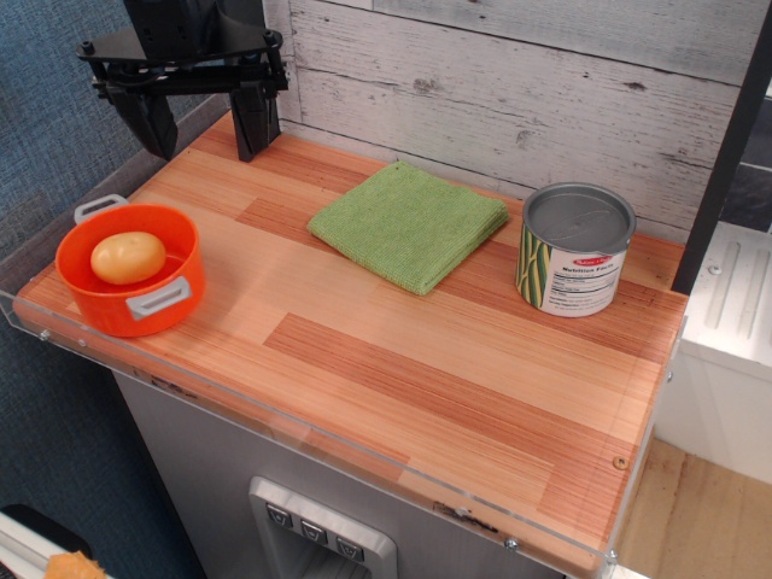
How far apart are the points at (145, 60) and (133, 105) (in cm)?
2.8
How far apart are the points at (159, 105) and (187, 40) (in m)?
0.066
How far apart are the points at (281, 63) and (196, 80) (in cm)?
4.5
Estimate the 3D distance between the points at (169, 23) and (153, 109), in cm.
6.8
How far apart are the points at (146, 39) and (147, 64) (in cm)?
1.6
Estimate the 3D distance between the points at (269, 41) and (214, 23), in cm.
3.6
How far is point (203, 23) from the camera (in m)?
0.363
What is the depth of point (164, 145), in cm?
41.2
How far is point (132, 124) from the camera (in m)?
0.393
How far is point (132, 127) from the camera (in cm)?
39.4
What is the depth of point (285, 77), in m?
0.378
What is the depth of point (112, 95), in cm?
37.7
